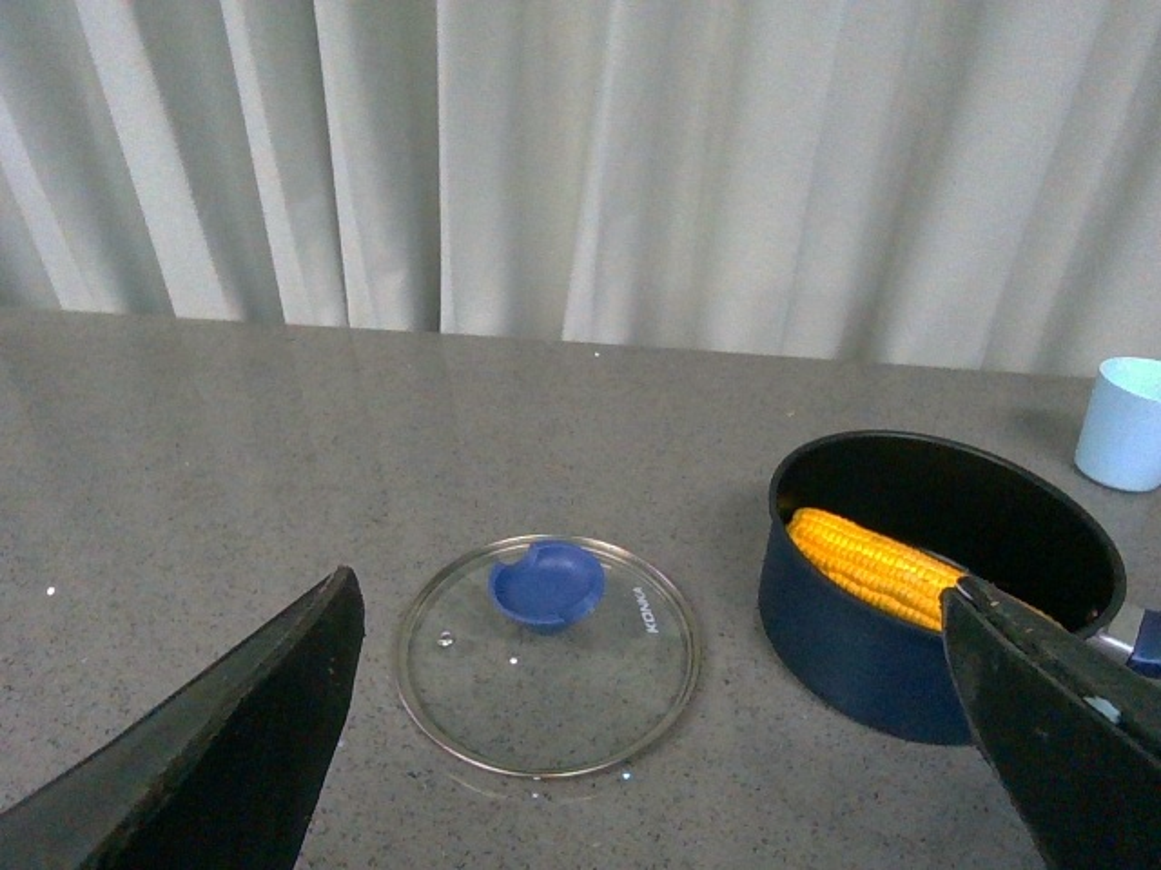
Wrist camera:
Operator: From the camera's view, which side of the corn near <884, 571> should I push, right or left, to slide it toward the lid near <521, 693>?
Robot: right
Operator: Sweeping the lid near <521, 693> away from the corn near <884, 571> means moving it which way in the image, left or right?
Robot: left
Operator: If you scatter-plot the objects' pixel coordinates on matplotlib's default y-up axes without inverting them, which of the light blue cup near <1118, 452> or the lid near <521, 693> is plotted higher?
Robot: the lid
